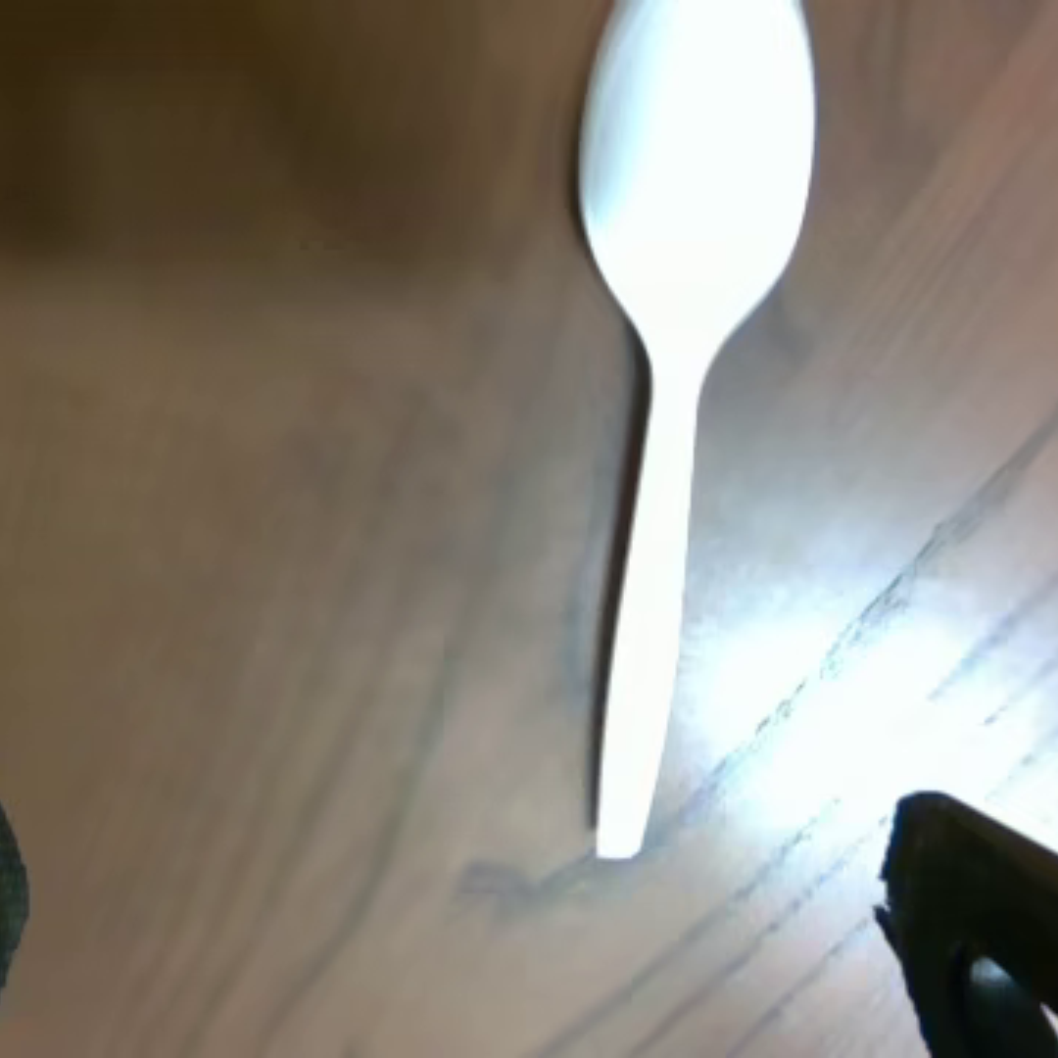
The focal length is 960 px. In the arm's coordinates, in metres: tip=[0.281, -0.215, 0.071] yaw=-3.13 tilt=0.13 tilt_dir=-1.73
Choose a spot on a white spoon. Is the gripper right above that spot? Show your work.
White spoon: pixel (700, 98)
Where the gripper would land: (426, 584)
Offset right in the image: about 0.040 m
Offset up in the image: about 0.080 m
Image right, in the arm's axes = (cos(yaw), sin(yaw)) = (cos(-3.13), sin(-3.13)) = (-1.000, -0.012)
Image up, in the arm's axes = (-sin(yaw), cos(yaw)) = (0.012, -1.000)
Move = offset right * image right + offset up * image up = 0.040 * (-1.000, -0.012) + 0.080 * (0.012, -1.000) = (-0.039, -0.080) m
Goal = tip + move = (0.281, -0.215) + (-0.039, -0.080) = (0.242, -0.295) m
Distance to move = sqrt((-0.039)^2 + (-0.080)^2) = 0.089 m
Lined up (within 0.02 m)? 0.089 >= 0.02, so no
